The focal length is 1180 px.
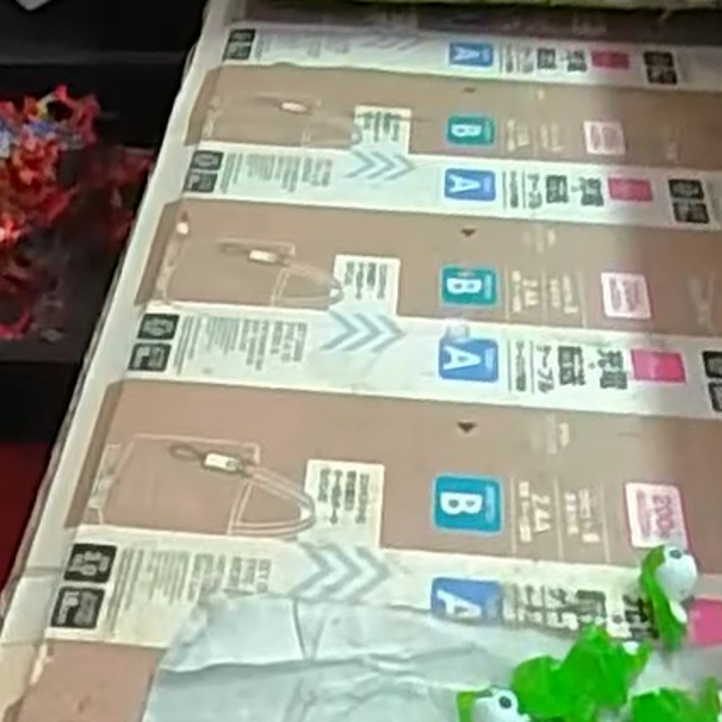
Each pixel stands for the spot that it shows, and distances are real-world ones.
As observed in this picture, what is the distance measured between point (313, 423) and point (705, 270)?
0.520ft

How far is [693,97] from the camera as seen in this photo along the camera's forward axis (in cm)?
50.8

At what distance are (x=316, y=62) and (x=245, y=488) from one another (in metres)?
0.239

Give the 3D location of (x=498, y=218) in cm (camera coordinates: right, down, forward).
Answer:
(5.3, -5.5, 44.9)

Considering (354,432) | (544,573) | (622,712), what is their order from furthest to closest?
(354,432) > (544,573) > (622,712)

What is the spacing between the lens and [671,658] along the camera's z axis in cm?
31.7

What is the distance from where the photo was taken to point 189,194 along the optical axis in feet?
1.496

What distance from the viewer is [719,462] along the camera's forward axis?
1.203ft

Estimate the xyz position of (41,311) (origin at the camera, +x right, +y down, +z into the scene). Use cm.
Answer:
(-19.9, -3.1, 73.1)

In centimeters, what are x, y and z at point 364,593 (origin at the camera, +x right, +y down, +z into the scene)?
(0.1, 6.4, 33.1)

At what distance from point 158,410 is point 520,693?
147mm

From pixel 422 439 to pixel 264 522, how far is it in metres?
0.057

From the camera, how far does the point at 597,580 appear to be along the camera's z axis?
0.336 meters

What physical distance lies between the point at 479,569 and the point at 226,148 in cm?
21.7

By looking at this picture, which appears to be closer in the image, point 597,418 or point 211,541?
point 211,541

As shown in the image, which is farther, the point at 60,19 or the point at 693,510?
the point at 60,19

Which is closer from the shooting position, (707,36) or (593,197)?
(593,197)

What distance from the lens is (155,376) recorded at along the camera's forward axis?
1.276ft

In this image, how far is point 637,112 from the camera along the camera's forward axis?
1.631ft

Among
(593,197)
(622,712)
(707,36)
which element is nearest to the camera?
(622,712)

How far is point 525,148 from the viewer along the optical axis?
0.479 metres

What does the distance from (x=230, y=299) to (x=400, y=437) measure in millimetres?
84

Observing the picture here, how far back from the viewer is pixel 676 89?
51.2 cm
